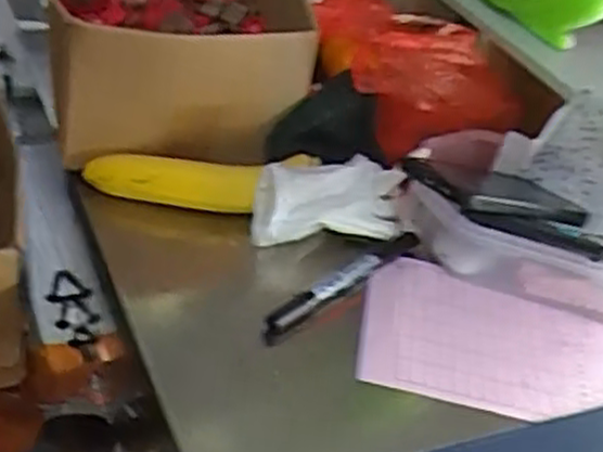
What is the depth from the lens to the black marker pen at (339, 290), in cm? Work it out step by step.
Edge pixels: (262, 335), (413, 232)
Physical size across the view ≈ 14.1 cm
Apparent size = sqrt((413 - 262)^2 + (335 - 232)^2) = 183 px
Focal length ≈ 840 px
Distance from the camera = focal length * physical size / apparent size = 840 * 14.1 / 183 = 64.7 cm
